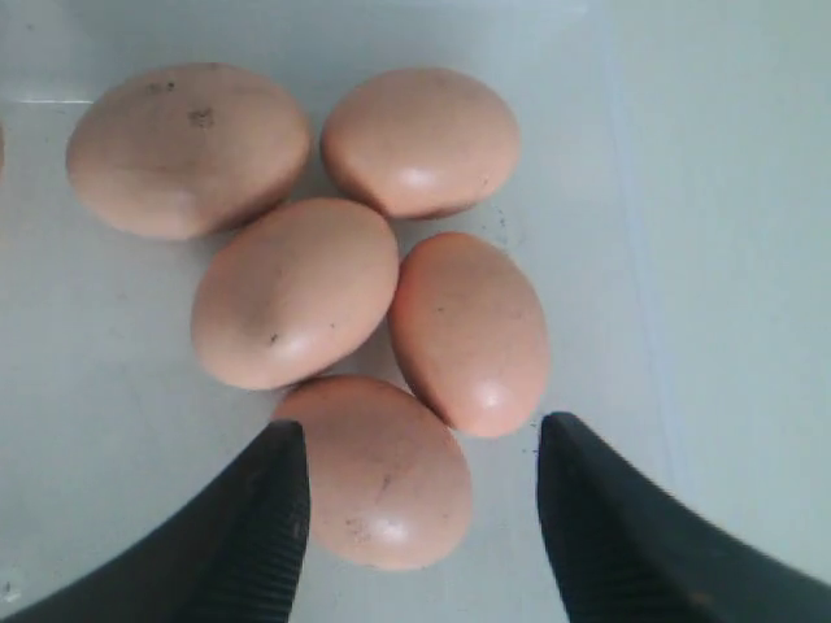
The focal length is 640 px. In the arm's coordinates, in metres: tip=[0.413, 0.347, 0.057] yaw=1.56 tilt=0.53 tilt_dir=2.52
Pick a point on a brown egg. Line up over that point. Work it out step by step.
Brown egg: pixel (420, 143)
Where the gripper would land: (373, 436)
Offset right in the image: about 0.012 m
Offset up in the image: about 0.073 m
Image right, in the arm's axes = (cos(yaw), sin(yaw)) = (cos(1.56), sin(1.56)) = (0.011, 1.000)
Image up, in the arm's axes = (-sin(yaw), cos(yaw)) = (-1.000, 0.011)
Move = offset right * image right + offset up * image up = 0.012 * (0.011, 1.000) + 0.073 * (-1.000, 0.011) = (-0.073, 0.013) m
Goal = tip + move = (0.413, 0.347) + (-0.073, 0.013) = (0.340, 0.360) m
Distance to move = sqrt((-0.073)^2 + 0.013^2) = 0.074 m
Lined up already (within 0.02 m)? 0.074 >= 0.02, so no
